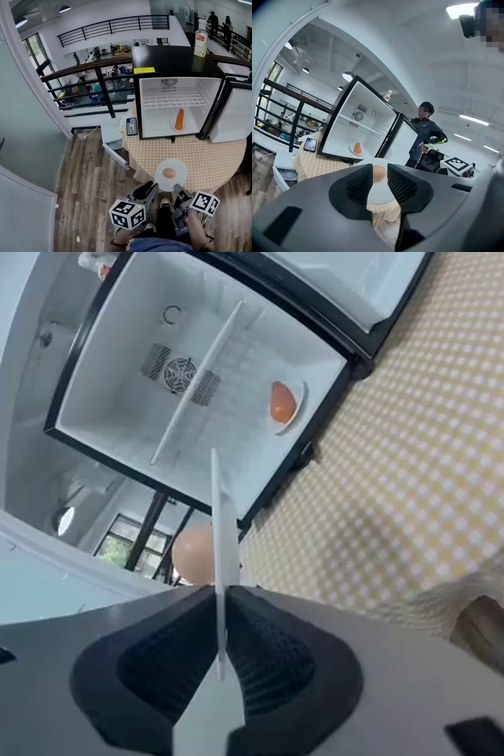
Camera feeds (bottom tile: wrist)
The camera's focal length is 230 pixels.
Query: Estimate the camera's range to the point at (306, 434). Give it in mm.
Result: The point at (306, 434) sits about 428 millimetres away.
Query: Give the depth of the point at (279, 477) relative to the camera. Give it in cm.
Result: Maybe 46.2 centimetres.
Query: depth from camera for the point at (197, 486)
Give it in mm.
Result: 473 millimetres from the camera.
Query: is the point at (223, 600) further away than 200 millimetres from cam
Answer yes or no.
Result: no
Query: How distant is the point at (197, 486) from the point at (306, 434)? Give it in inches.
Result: I get 9.6 inches.
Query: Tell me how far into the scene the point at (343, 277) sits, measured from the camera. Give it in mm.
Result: Roughly 239 millimetres from the viewpoint.
